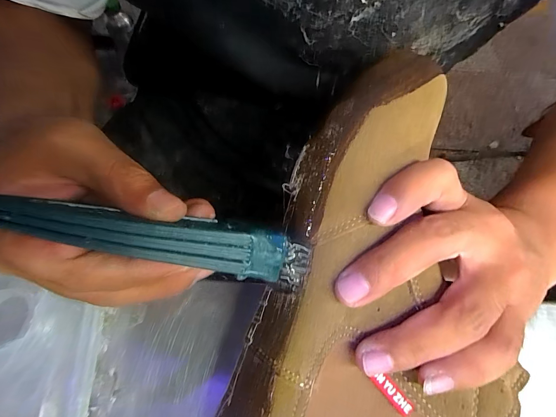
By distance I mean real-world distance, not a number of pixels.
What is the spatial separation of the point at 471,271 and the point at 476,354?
1.58 inches

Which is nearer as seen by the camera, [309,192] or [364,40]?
[309,192]

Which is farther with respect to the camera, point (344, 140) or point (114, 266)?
point (344, 140)

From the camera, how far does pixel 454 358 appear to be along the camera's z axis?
0.458ft

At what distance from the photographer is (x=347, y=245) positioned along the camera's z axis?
0.491ft

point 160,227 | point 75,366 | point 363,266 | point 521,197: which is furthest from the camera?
point 521,197

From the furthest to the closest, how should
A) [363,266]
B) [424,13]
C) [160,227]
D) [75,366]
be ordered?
[75,366]
[424,13]
[363,266]
[160,227]

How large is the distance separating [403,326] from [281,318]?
0.188 ft

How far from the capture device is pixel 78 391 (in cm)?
19.4

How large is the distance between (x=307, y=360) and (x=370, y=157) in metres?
0.102

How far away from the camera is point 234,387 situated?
0.156 metres

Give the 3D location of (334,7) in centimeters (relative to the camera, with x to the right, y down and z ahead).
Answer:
(2.9, -10.3, 15.5)

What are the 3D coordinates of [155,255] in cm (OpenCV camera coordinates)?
(-4.9, 1.9, 11.8)

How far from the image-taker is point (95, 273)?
0.118 meters

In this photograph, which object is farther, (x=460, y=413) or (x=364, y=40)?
(x=364, y=40)

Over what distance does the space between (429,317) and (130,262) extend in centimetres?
13.6

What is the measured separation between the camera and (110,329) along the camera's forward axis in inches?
8.79

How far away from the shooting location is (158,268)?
0.127 metres

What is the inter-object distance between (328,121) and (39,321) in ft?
0.644

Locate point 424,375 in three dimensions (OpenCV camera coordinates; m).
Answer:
(0.064, 0.074, 0.138)

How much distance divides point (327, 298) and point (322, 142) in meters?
0.077

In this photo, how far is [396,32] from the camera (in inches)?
7.02

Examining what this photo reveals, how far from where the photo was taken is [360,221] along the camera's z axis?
150mm
